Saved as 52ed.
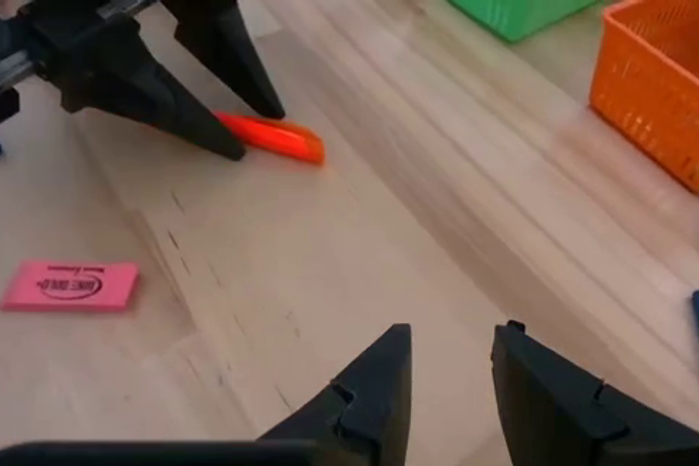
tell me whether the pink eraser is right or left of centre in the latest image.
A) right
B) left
B)

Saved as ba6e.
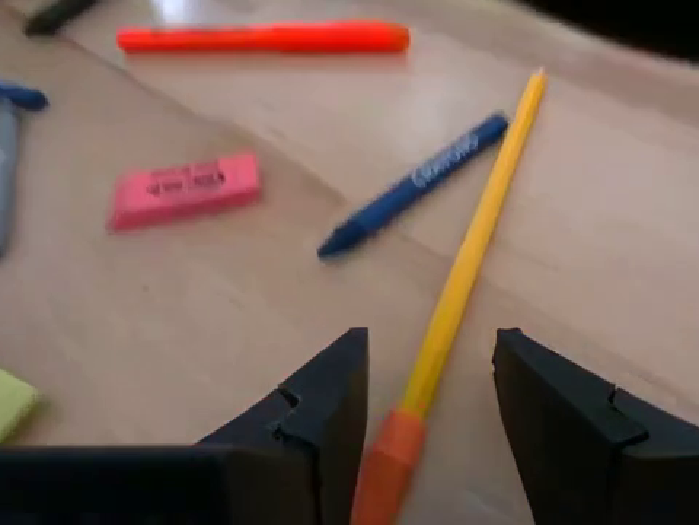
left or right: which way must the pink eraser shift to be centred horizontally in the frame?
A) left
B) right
B)

